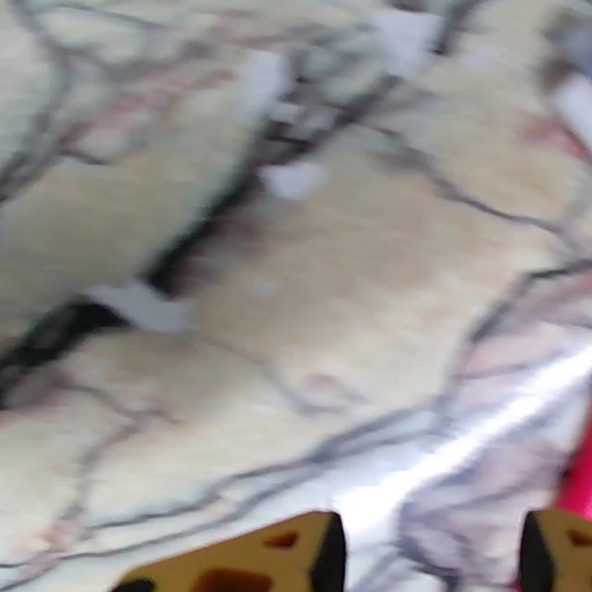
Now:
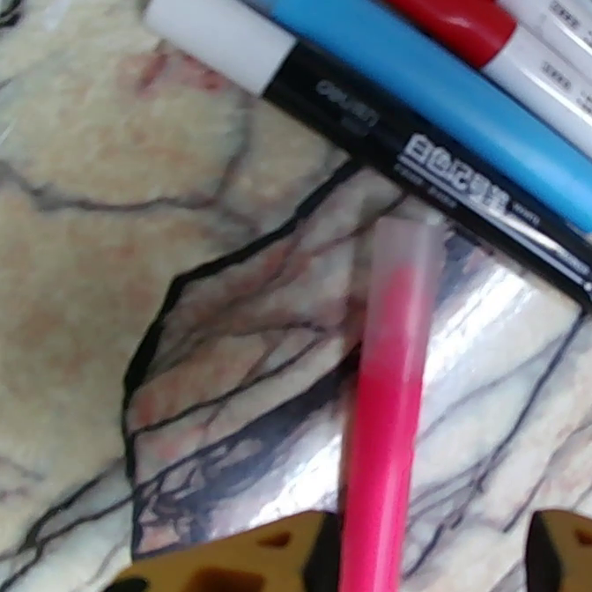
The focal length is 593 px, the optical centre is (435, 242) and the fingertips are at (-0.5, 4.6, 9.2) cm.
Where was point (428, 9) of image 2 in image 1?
out of view
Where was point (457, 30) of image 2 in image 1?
out of view
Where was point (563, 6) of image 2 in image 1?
out of view
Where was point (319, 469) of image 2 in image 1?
[567, 433]
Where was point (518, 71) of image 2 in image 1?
out of view
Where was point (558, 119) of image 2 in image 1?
out of view
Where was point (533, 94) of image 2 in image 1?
out of view
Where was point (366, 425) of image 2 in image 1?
out of view
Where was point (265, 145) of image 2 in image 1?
out of view
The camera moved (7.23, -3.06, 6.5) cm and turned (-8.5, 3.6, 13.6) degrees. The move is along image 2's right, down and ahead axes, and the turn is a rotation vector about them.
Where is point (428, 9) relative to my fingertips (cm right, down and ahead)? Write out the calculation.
Match in image 1: out of view, so can't triangulate
Depth ≈ 12.3 cm
Right of the camera ≈ -0.2 cm
Down from the camera ≈ -5.2 cm
From the fingertips = (right, down, depth) - fingertips = (-0.2, -5.2, 12.3) - (-0.5, 4.6, 9.2) = (0.3, -9.8, 3.1) cm
Between the fingers? no
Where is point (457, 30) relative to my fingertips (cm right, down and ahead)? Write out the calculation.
Match in image 1: out of view, so can't triangulate
Depth ≈ 12.6 cm
Right of the camera ≈ 0.5 cm
Down from the camera ≈ -4.7 cm
From the fingertips = (right, down, depth) - fingertips = (0.5, -4.7, 12.6) - (-0.5, 4.6, 9.2) = (1.0, -9.3, 3.4) cm
Between the fingers? no
